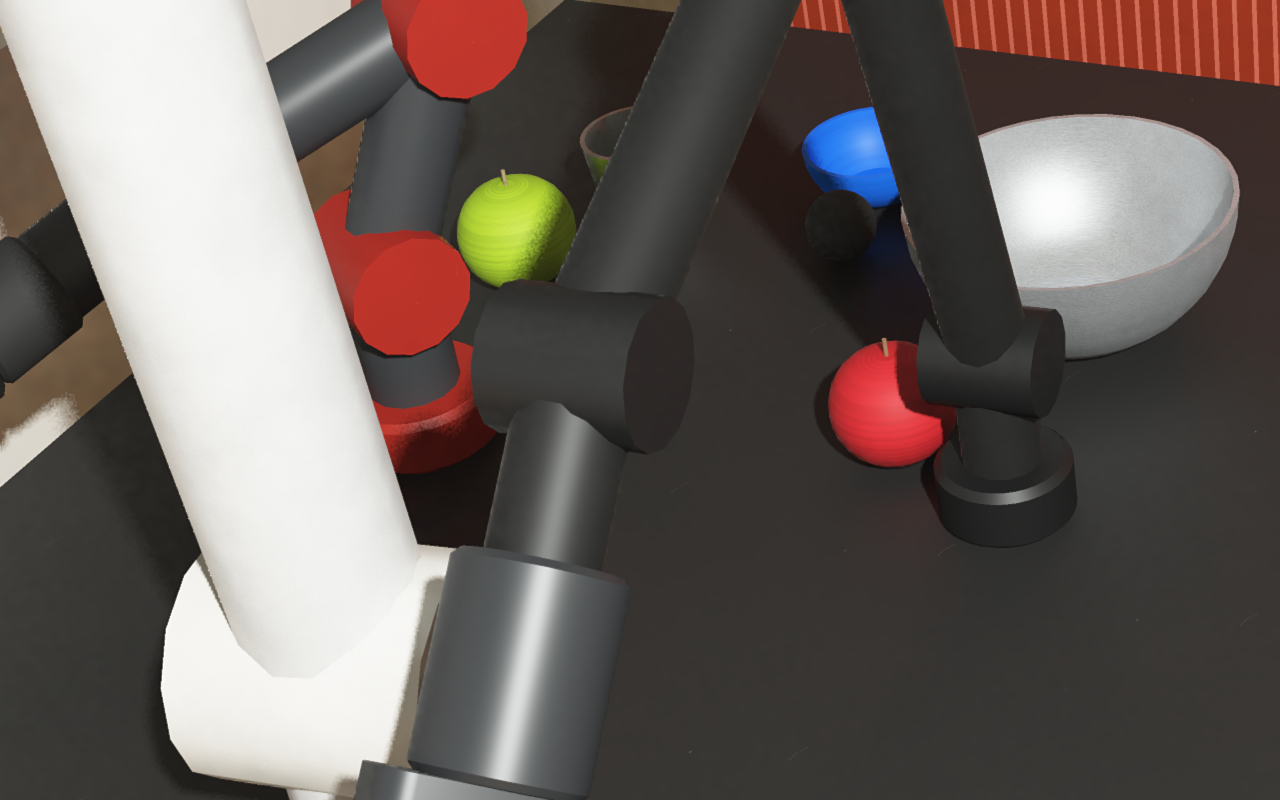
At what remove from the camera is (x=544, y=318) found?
86.8 centimetres

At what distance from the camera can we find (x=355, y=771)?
996mm

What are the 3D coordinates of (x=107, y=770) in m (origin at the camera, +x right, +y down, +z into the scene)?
(-0.266, 0.185, 1.282)

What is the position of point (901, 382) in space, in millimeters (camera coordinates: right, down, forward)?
(136, -9, 1337)

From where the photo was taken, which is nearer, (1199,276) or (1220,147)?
(1199,276)

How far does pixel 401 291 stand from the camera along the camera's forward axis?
138.3 centimetres

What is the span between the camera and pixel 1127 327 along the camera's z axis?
136.8cm

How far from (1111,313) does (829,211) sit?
0.750ft

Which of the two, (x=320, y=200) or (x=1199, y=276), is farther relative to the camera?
(x=320, y=200)

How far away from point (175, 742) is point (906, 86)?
0.414 m

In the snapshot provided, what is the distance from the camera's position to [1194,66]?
6.106 feet

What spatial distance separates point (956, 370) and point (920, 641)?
0.439 ft

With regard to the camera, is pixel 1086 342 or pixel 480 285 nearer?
pixel 1086 342

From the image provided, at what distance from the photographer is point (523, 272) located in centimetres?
155.4

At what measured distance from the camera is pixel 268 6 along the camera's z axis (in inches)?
70.73

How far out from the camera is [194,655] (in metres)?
1.010

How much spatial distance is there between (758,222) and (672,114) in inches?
27.37

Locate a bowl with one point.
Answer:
[1109, 222]
